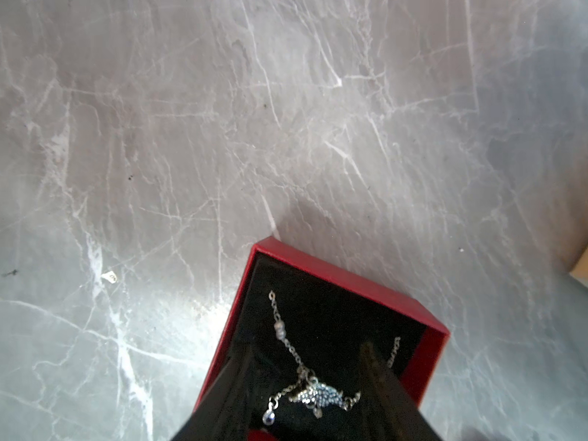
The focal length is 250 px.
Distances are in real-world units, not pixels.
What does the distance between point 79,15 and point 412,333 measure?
22.1 centimetres

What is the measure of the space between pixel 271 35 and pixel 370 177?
0.084 m

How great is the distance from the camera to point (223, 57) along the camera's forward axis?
12.7cm

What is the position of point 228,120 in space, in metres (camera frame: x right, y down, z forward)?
(-0.034, -0.048, 0.128)

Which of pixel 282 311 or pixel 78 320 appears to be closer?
pixel 282 311

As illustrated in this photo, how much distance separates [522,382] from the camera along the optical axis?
120 mm

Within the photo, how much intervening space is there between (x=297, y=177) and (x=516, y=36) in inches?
4.97

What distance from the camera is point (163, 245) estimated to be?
134 mm

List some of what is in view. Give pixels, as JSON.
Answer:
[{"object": "red box", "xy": [344, 279]}, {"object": "necklace", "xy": [315, 394]}]

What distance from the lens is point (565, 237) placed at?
116mm

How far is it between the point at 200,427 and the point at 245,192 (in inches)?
3.56

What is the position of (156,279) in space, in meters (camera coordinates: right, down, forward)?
(-0.072, 0.029, 0.135)

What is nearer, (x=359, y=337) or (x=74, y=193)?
(x=359, y=337)

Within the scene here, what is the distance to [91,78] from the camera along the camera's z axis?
0.134m

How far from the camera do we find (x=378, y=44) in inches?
4.74

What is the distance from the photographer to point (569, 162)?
0.114m

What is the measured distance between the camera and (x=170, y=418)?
0.137m
